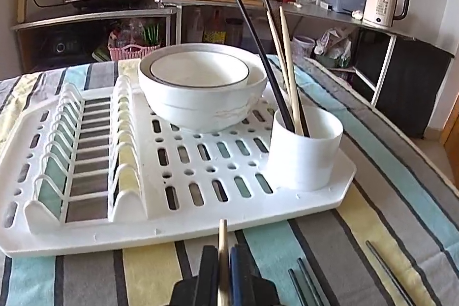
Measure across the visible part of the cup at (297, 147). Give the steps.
Actual span: about 6.4 cm
Edge pixels: (270, 142), (336, 155)
Span in the image = sqrt((336 - 270)^2 + (155 - 142)^2) = 67 px
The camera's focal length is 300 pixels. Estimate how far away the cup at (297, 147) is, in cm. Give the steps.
Depth = focal length * actual span / span in the image = 300 * 6.4 / 67 = 28.7 cm
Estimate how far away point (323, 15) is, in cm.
113.5
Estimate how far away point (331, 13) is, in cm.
122.3
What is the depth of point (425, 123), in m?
1.77
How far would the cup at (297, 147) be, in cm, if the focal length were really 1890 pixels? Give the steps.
Depth = focal length * actual span / span in the image = 1890 * 6.4 / 67 = 180.5 cm
